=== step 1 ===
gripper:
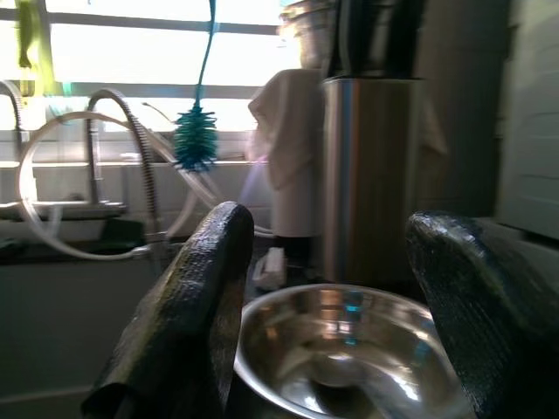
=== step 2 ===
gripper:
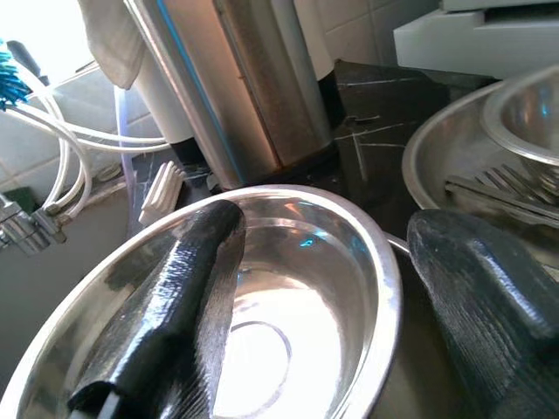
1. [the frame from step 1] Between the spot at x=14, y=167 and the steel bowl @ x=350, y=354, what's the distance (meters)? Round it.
About 0.53 metres
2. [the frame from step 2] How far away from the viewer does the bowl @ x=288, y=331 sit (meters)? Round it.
About 0.15 metres
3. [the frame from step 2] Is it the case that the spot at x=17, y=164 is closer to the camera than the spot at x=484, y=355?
No
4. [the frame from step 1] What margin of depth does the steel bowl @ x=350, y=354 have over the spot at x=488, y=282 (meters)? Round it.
About 0.19 metres
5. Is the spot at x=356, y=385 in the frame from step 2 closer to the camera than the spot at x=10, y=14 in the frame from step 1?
Yes
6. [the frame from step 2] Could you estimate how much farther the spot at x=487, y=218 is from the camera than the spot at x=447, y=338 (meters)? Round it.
About 0.08 metres
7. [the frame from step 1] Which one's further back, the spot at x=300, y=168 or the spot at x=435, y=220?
The spot at x=300, y=168
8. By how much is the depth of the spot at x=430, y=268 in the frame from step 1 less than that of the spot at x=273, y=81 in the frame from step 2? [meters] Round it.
0.18 metres
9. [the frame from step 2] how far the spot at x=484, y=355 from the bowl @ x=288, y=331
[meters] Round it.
About 0.10 metres
